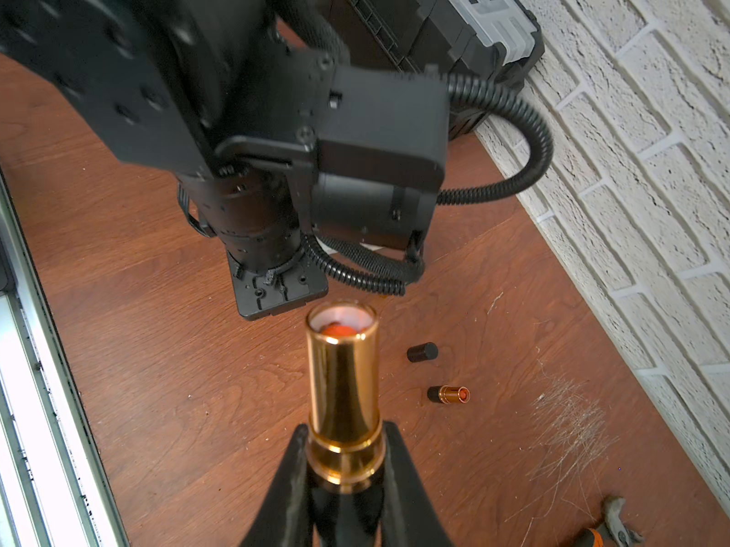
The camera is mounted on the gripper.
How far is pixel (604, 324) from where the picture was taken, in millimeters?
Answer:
approximately 597 millimeters
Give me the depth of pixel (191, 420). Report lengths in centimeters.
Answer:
approximately 31.7 centimeters
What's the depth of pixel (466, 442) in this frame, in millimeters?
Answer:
approximately 416 millimeters
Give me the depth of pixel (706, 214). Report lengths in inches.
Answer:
approximately 17.3 inches
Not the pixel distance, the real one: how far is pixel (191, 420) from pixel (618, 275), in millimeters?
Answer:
approximately 675 millimeters
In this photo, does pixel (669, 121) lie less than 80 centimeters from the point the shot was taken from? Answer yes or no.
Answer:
yes
